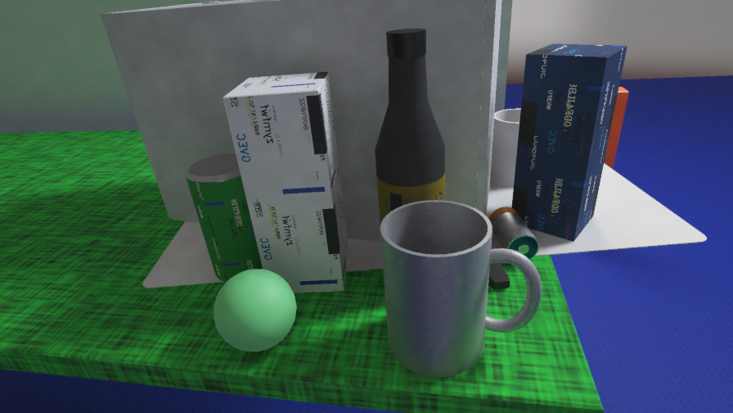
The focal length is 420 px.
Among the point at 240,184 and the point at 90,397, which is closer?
the point at 240,184

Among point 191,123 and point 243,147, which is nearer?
point 243,147

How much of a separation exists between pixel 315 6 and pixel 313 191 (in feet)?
0.56

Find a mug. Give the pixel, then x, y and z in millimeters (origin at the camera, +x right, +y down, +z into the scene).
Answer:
[444, 285], at (52, 52, 280)

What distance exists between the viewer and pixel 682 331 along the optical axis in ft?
4.67

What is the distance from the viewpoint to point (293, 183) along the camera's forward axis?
1.189 feet

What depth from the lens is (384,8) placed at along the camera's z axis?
1.216 feet

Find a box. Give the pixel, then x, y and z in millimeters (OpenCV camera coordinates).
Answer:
(291,177), at (-64, -25, 360)

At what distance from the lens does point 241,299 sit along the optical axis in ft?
1.06

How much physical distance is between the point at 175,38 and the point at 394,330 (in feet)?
1.22

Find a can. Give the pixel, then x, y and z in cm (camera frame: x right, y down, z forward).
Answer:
(223,215), at (-13.4, 0.8, 39.8)

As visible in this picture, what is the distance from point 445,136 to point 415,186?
0.283ft

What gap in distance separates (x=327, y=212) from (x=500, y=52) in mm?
673

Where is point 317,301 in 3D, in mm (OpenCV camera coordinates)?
(-47, 91, 409)

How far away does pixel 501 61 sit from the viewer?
88.4cm

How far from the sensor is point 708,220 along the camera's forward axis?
2.00 metres

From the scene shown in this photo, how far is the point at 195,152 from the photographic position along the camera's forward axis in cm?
51.1

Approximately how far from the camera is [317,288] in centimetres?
41.5

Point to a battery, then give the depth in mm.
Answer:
[513, 232], 430 mm

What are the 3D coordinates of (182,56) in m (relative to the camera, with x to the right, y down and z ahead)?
(-0.198, -0.161, 0.454)
